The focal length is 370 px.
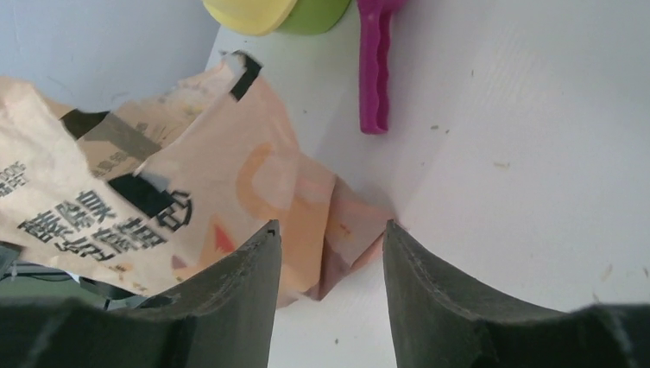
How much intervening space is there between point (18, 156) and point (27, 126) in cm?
2.2

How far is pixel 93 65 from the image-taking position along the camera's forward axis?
0.691m

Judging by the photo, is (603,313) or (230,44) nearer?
(603,313)

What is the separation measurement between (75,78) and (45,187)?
22.42 inches

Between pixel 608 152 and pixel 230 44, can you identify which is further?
pixel 230 44

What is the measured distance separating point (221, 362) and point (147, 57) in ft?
2.575

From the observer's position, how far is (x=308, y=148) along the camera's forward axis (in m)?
0.440

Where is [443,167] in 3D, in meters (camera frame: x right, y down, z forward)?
(0.096, -0.014, 0.299)

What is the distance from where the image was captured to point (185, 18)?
0.724 meters

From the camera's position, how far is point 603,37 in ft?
0.742

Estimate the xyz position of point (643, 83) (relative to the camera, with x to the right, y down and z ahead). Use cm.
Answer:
(18.4, -5.8, 20.8)

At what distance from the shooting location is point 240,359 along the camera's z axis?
0.083m

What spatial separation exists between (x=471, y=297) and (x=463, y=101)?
0.817 ft

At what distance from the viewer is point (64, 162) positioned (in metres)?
0.222

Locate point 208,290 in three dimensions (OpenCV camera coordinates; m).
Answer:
(-0.026, 0.023, 0.082)

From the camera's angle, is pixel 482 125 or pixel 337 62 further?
pixel 337 62

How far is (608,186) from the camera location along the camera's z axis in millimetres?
212

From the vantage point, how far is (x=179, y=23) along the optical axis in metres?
0.725

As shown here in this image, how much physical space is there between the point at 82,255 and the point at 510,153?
0.317m

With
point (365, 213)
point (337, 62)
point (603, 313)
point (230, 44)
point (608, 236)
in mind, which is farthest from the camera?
point (230, 44)

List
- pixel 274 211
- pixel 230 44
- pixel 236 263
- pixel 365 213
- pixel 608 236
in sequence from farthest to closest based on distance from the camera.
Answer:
pixel 230 44 → pixel 365 213 → pixel 274 211 → pixel 608 236 → pixel 236 263

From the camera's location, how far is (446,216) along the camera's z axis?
11.44 inches

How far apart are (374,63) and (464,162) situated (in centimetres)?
12.6
